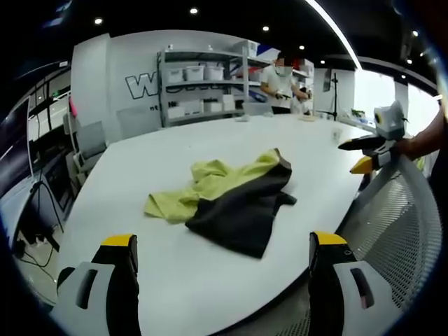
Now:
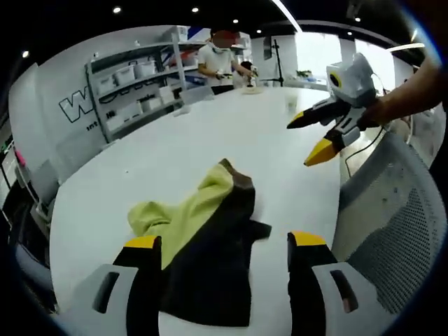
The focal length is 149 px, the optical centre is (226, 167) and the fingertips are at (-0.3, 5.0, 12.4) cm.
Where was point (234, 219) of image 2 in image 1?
[274, 182]
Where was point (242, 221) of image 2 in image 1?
[278, 186]
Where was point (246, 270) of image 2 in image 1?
[272, 217]
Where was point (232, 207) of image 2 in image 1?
[274, 175]
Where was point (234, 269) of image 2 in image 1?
[264, 214]
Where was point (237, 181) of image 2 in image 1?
[281, 161]
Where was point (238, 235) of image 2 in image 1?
[273, 193]
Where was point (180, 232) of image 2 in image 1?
[232, 182]
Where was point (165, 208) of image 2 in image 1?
[225, 166]
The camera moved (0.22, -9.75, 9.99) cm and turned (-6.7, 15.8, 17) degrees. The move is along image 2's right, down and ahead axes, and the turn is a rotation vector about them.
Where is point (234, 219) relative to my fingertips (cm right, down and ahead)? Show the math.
Match in image 1: (274, 182)
Lens distortion: small
With the camera's turn undone = (274, 182) rotated by (6.7, -15.8, -17) degrees = (231, 156)
Disparity in y = 156 - 219 = -63 px
Pixels from centre = 156 - 167 = -11 px
Depth = (focal length * move down - pixels from centre * move ahead) / disparity = (149 * (-9.75) - (-11) * 9.99) / (-63) = (-1452.75 - (-109.89)) / (-63) = -1342.86 / (-63) = 21.3 cm
Right of the camera ≈ 1.2 cm
Down from the camera ≈ 7.7 cm
From the fingertips = (right, down, depth) - fingertips = (1.2, 7.7, 21.3) - (-0.3, 5.0, 12.4) = (1.5, 2.7, 8.9) cm
Between the fingers? no
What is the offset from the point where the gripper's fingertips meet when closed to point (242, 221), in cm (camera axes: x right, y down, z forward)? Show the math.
Match in image 1: (278, 186)
Lens distortion: small
With the camera's turn undone = (278, 186) rotated by (6.7, -15.8, -17) degrees = (236, 159)
Disparity in y = 159 - 221 = -62 px
Pixels from centre = 159 - 167 = -8 px
Depth = (focal length * move down - pixels from centre * move ahead) / disparity = (149 * (-9.75) - (-8) * 9.99) / (-62) = (-1452.75 - (-79.92)) / (-62) = -1372.83 / (-62) = 22.1 cm
Right of the camera ≈ 2.5 cm
Down from the camera ≈ 8.4 cm
From the fingertips = (right, down, depth) - fingertips = (2.5, 8.4, 22.1) - (-0.3, 5.0, 12.4) = (2.8, 3.4, 9.7) cm
Between the fingers? no
